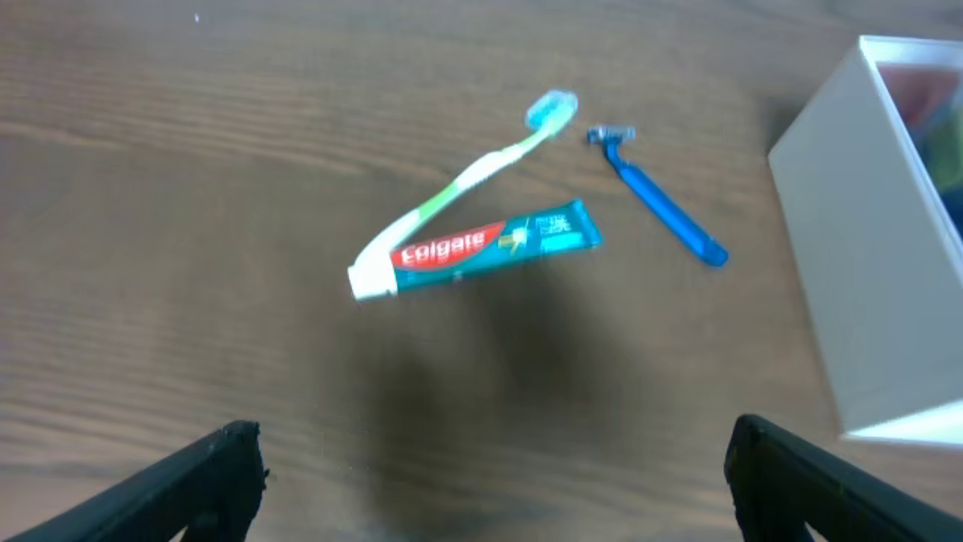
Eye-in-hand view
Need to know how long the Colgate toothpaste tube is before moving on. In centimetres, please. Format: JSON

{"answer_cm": 14.4}

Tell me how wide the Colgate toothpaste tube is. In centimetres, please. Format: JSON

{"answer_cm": 2.5}

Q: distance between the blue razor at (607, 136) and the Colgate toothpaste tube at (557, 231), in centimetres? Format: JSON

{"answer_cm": 8.0}

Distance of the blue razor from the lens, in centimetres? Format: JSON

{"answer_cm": 31.7}

